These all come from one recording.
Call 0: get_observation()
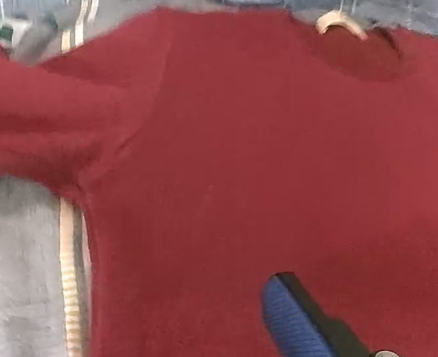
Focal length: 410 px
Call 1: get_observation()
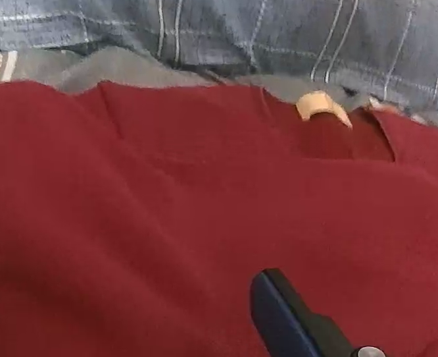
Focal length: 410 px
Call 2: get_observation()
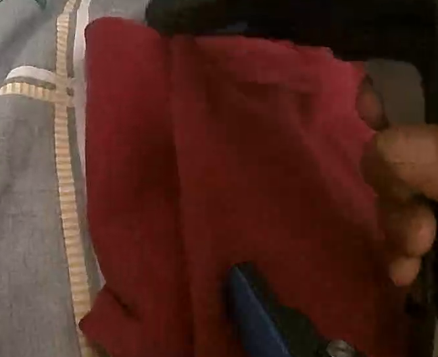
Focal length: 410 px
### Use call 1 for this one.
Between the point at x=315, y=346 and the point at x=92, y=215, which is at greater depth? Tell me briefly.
Probably the point at x=92, y=215.

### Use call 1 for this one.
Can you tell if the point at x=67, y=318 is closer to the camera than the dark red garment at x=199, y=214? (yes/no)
Yes.

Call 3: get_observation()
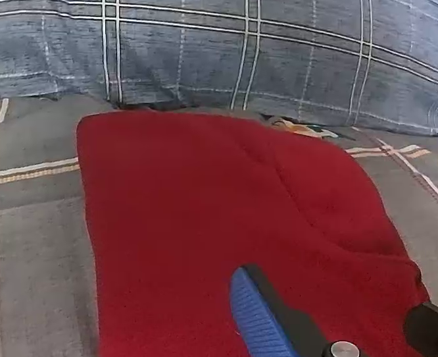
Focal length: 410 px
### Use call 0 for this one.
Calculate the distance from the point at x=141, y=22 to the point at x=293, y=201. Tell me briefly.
About 17.7 centimeters.

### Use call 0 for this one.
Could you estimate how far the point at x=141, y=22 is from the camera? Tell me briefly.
Maybe 28.1 centimeters.

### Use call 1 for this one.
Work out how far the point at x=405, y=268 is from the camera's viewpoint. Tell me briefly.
The point at x=405, y=268 sits about 19.8 centimeters away.

